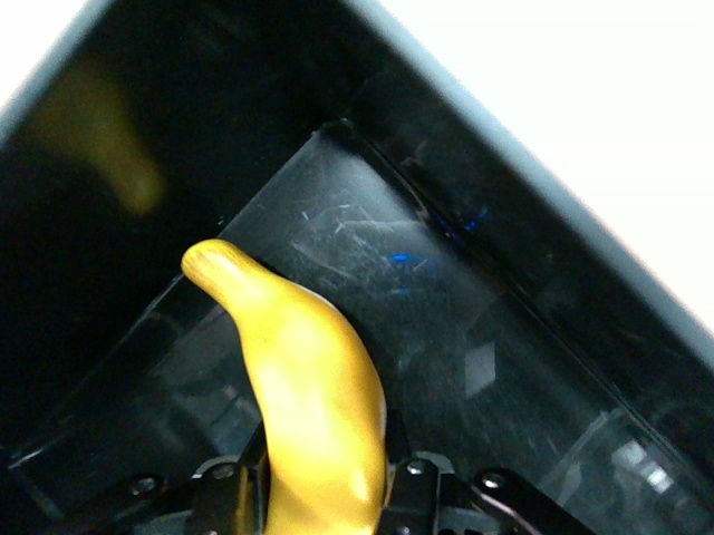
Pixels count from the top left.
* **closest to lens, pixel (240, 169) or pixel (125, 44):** pixel (125, 44)
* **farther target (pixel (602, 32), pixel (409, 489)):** pixel (602, 32)
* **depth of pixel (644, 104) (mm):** 154
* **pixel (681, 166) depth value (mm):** 154
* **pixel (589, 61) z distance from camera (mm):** 156
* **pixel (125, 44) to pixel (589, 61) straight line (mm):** 151
